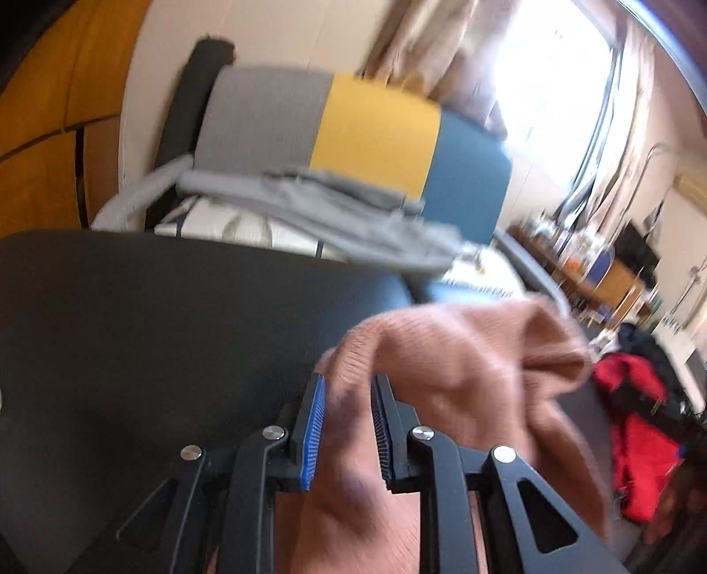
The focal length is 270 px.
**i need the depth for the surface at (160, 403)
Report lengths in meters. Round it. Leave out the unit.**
0.15

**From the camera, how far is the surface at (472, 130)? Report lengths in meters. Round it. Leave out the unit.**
0.76

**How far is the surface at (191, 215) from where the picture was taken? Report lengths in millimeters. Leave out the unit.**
503

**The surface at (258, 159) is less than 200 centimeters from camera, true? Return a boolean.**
True

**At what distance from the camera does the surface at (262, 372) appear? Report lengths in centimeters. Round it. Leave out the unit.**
20

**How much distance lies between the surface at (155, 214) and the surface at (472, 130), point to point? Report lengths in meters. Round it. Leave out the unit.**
1.08

